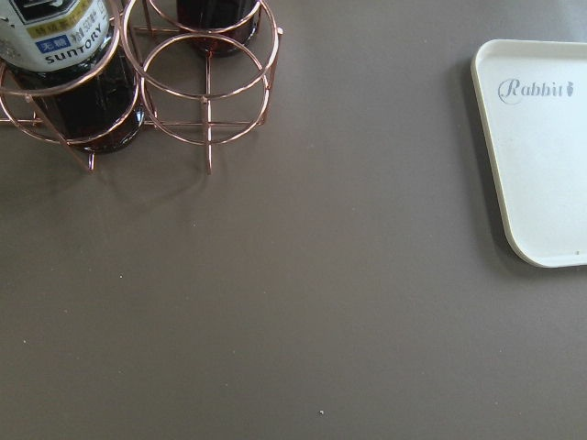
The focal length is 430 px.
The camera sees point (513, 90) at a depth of 41.6 cm.
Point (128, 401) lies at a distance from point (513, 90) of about 43.2 cm.
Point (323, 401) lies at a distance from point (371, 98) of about 26.0 cm.
